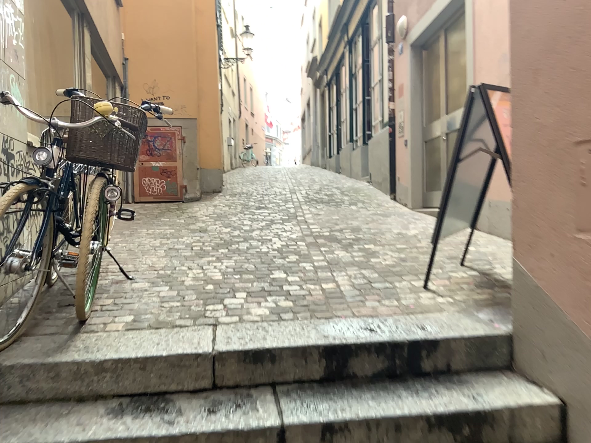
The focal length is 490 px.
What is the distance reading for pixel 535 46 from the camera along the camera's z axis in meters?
1.86

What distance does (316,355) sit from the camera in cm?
198

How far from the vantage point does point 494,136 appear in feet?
8.63

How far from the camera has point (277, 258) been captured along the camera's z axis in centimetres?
372

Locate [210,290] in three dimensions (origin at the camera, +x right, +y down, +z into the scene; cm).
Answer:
(-46, 40, 285)

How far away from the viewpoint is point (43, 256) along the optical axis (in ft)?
7.24

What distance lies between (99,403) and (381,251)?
2556 millimetres

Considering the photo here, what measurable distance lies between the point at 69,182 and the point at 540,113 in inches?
88.2

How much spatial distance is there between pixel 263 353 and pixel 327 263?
1656 millimetres

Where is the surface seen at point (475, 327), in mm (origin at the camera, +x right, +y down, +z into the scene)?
(822, 471, 2197)

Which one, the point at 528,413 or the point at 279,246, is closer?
the point at 528,413

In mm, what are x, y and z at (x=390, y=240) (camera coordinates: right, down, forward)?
(877, 161, 4355)

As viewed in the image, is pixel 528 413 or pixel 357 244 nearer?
pixel 528 413

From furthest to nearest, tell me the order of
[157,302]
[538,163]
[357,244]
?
1. [357,244]
2. [157,302]
3. [538,163]

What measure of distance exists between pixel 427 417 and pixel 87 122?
1901mm

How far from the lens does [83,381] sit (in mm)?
1857

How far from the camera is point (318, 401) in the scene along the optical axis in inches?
71.0

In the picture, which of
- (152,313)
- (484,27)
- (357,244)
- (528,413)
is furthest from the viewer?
(484,27)

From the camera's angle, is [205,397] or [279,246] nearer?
[205,397]

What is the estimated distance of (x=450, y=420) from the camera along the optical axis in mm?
1736

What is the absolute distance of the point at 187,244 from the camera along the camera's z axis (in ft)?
13.7

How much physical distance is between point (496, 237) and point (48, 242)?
11.0 feet

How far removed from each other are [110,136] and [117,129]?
0.17 ft
